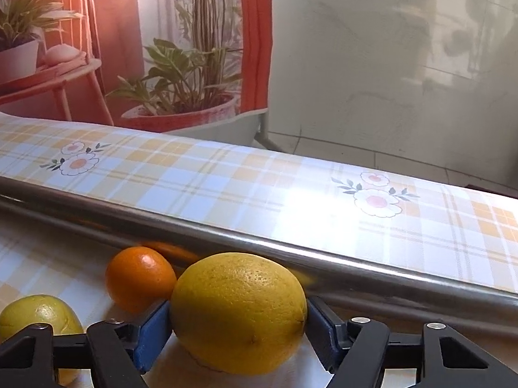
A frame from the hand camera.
For someone standing across from the camera and looking straight back at it, is the small orange at pixel (139, 276) to the right or left of the yellow-green fruit at pixel (237, 308)? Return JSON.
Answer: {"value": "right"}
With col = 1 - int(2 * x / width), which index would the small orange at pixel (139, 276) get, column 0 or column 1? Return JSON.
Answer: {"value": "column 1"}
